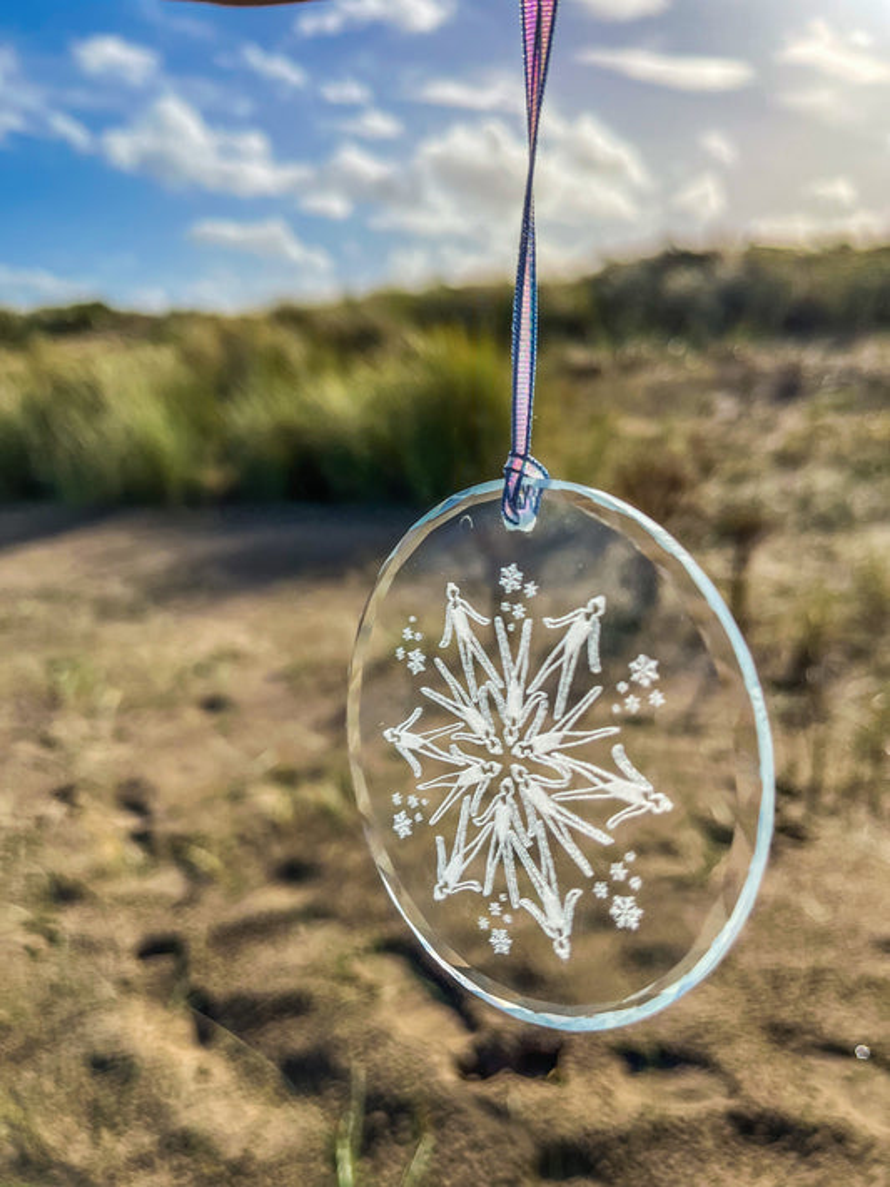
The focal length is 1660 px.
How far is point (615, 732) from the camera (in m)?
0.244
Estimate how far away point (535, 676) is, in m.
0.247
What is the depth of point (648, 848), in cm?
24.4
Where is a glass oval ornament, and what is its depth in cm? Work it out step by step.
Position in the image: (558, 755)
Opposite edges: (498, 484), (618, 1020)
Span in the image = √((618 - 498)² + (1020 - 484)²) = 549 px
True span ≈ 8.2 cm
Distance from the camera = focal length · true span / span in the image = 1660 · 8.2 / 549 = 24.8 cm
